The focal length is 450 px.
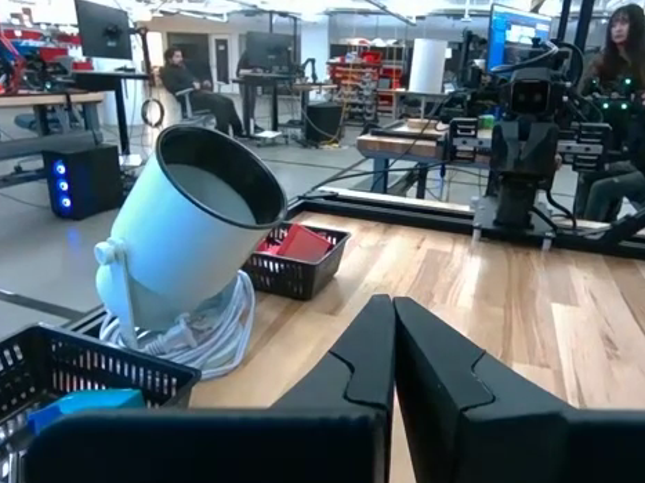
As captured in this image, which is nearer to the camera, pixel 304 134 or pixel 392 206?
pixel 392 206

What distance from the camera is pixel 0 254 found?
2.287m

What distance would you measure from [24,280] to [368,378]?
238.0cm

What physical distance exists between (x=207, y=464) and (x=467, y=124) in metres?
0.582

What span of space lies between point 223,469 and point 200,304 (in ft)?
1.156

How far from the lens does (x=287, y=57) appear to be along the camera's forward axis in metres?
3.972

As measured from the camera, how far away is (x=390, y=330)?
0.085 metres

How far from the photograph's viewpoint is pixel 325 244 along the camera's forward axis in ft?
1.599

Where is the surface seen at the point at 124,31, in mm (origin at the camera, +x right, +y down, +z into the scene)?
(-1335, -1430, 3125)

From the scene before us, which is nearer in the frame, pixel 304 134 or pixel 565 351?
pixel 565 351

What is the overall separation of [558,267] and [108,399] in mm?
470

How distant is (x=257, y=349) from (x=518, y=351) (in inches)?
8.50

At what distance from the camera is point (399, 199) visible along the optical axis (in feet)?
2.385

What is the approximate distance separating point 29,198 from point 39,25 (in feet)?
4.067

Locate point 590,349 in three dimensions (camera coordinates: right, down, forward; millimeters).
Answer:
(226, 92, 360)

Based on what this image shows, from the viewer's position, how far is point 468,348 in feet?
0.250

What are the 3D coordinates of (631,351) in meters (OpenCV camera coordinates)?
(0.262, 0.093, 0.357)

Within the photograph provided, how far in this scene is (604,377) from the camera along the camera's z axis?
1.074ft

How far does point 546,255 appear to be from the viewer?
535 mm

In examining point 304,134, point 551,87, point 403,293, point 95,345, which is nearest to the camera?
point 95,345

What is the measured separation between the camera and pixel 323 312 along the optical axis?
1.369 feet

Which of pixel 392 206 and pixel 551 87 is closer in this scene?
pixel 551 87

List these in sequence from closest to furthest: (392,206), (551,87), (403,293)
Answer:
(403,293), (551,87), (392,206)
